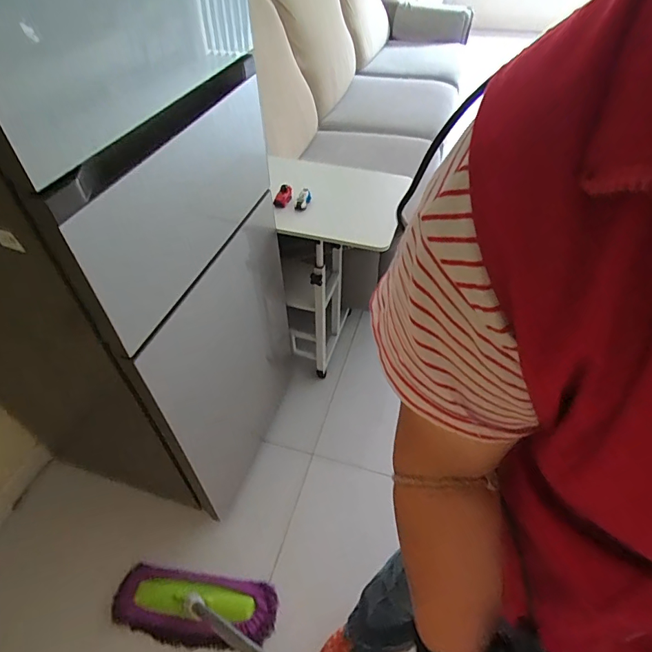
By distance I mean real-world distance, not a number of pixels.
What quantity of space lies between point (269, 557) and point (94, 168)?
3.411 ft

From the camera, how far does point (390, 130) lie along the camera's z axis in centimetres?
231.0

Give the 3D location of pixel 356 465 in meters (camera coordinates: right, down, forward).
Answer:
(0.096, 0.437, 1.376)

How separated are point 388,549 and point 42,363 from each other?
1027 mm

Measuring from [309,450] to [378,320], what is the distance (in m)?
1.157

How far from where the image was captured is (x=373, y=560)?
1.195 metres

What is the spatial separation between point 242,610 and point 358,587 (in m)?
0.295

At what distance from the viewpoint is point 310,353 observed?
1506 millimetres

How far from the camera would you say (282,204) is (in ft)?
3.986

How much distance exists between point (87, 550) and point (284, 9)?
1.809m

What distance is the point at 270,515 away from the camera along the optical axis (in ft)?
4.102

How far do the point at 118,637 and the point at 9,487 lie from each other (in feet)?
1.655

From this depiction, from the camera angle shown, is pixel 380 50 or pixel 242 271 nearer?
pixel 242 271

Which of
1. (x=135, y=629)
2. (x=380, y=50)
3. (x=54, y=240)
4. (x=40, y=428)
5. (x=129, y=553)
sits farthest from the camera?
(x=380, y=50)

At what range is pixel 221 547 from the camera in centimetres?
119.8

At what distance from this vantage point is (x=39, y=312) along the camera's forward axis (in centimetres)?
97.8

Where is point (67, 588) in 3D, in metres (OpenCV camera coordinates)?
(-0.749, 0.759, 1.273)

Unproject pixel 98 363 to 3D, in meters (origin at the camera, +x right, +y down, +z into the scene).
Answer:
(-0.600, 0.099, 1.158)

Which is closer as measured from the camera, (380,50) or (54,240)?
(54,240)

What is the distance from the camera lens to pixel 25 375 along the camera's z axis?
3.618ft

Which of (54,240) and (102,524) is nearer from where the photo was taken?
(54,240)

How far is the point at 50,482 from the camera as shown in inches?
50.35

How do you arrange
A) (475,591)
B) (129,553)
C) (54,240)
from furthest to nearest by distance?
(129,553), (54,240), (475,591)
